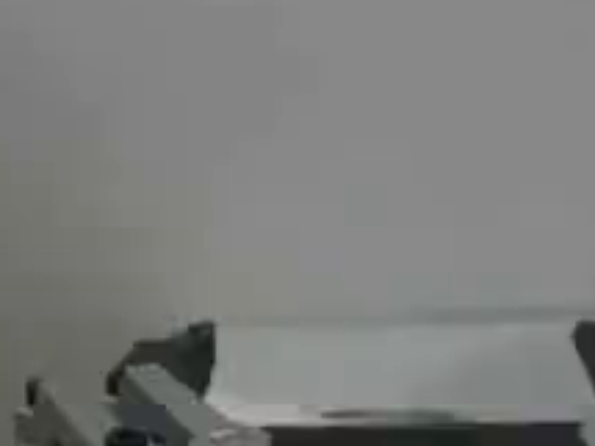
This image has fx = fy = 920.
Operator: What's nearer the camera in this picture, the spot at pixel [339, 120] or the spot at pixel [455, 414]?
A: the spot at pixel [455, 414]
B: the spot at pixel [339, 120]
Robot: A
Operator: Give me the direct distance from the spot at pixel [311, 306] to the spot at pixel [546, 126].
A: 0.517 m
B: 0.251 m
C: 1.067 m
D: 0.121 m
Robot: B
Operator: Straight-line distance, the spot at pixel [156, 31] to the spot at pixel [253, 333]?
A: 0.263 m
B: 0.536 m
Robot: A
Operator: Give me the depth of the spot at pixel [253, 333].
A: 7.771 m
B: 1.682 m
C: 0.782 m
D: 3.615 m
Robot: C
